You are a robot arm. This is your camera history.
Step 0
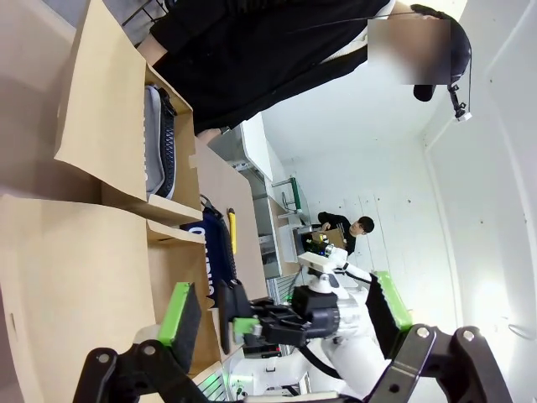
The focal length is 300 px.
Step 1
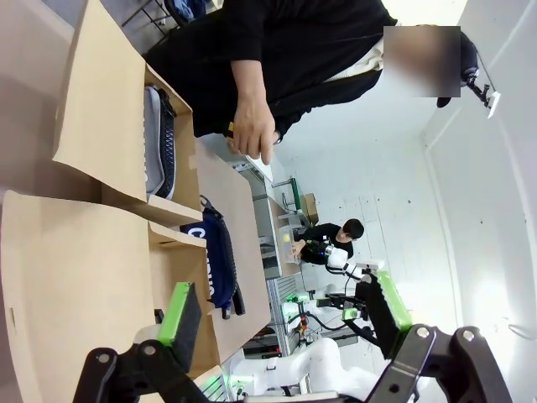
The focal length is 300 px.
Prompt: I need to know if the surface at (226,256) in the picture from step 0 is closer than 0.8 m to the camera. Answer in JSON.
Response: {"answer": true}

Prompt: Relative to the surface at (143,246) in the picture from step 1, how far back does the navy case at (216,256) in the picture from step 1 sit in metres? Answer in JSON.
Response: {"answer_m": 0.30}

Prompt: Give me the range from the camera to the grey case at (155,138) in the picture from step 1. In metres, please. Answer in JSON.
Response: {"answer_m": 0.44}

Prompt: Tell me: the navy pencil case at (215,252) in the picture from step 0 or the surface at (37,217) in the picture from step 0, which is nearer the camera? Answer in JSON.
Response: {"answer": "surface at (37,217) in the picture from step 0"}

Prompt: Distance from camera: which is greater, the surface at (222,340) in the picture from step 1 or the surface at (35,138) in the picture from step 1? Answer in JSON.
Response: {"answer": "surface at (222,340) in the picture from step 1"}

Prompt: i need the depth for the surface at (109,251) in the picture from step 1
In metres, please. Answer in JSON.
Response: {"answer_m": 0.30}

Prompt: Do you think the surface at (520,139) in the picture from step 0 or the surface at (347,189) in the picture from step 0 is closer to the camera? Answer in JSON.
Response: {"answer": "surface at (520,139) in the picture from step 0"}

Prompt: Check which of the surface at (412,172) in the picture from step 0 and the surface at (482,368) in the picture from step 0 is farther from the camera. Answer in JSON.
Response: {"answer": "surface at (412,172) in the picture from step 0"}

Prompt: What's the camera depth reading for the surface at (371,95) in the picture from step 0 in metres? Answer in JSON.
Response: {"answer_m": 2.72}

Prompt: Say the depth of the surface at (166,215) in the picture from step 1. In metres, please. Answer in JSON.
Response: {"answer_m": 0.46}

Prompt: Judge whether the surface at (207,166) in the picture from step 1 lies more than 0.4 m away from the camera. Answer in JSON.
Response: {"answer": true}

